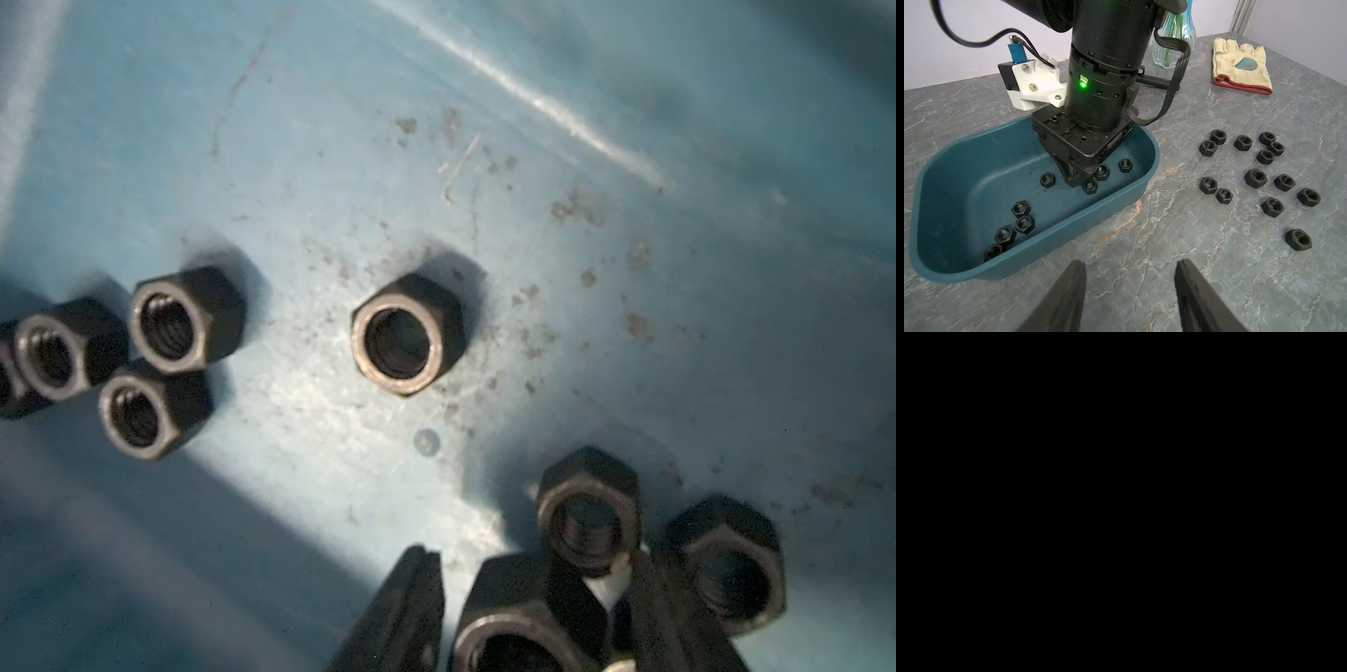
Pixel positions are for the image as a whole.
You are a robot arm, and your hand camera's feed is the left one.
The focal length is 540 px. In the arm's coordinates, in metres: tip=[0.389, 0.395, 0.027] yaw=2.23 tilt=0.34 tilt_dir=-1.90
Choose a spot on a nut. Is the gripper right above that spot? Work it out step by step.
Nut: pixel (520, 664)
Going straight down, the gripper lands at: (532, 584)
Offset right in the picture: about -0.002 m
Offset up in the picture: about -0.014 m
Picture right, in the arm's axes = (cos(yaw), sin(yaw)) = (cos(2.23), sin(2.23)) = (-0.612, 0.790)
Picture up, in the arm's axes = (-sin(yaw), cos(yaw)) = (-0.790, -0.612)
Move = offset right * picture right + offset up * picture up = -0.002 * (-0.612, 0.790) + (-0.014) * (-0.790, -0.612) = (0.012, 0.007) m
Goal = tip + move = (0.389, 0.395) + (0.012, 0.007) = (0.401, 0.402) m
Length of the move = sqrt(0.012^2 + 0.007^2) = 0.014 m
Lined up (within 0.02 m)? 0.014 < 0.02, so yes
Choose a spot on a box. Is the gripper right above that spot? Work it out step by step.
Box: pixel (592, 83)
Going straight down, the gripper lands at: (532, 584)
Offset right in the picture: about 0.008 m
Offset up in the picture: about 0.080 m
Picture right, in the arm's axes = (cos(yaw), sin(yaw)) = (cos(2.23), sin(2.23)) = (-0.612, 0.790)
Picture up, in the arm's axes = (-sin(yaw), cos(yaw)) = (-0.790, -0.612)
Move = offset right * picture right + offset up * picture up = 0.008 * (-0.612, 0.790) + 0.080 * (-0.790, -0.612) = (-0.068, -0.043) m
Goal = tip + move = (0.389, 0.395) + (-0.068, -0.043) = (0.321, 0.352) m
Length of the move = sqrt((-0.068)^2 + (-0.043)^2) = 0.080 m
Lined up (within 0.02 m)? 0.080 >= 0.02, so no
